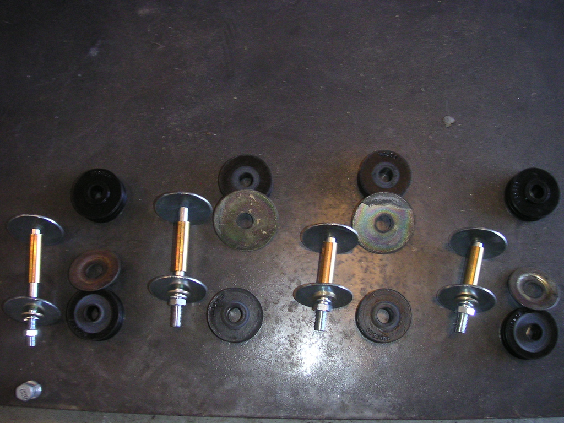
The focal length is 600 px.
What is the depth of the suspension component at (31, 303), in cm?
58.5
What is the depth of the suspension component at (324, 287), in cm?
67.0
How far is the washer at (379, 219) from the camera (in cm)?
61.8
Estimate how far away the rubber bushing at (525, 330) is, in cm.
68.5
